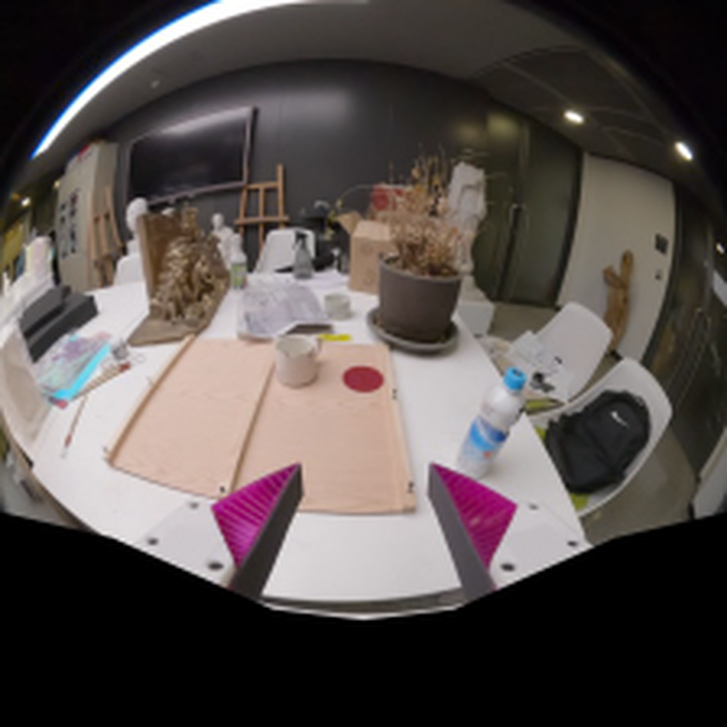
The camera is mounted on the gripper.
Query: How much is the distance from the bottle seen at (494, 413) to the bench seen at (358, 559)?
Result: 10.6 inches
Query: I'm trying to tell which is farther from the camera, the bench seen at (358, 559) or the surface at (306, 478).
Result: the surface at (306, 478)
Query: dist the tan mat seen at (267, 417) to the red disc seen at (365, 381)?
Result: 8.8 inches
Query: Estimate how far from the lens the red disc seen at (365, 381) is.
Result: 24.4 inches
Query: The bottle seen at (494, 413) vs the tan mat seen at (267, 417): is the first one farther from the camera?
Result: nope
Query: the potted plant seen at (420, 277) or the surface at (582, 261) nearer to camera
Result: the potted plant seen at (420, 277)
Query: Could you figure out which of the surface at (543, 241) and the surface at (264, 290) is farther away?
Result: the surface at (543, 241)
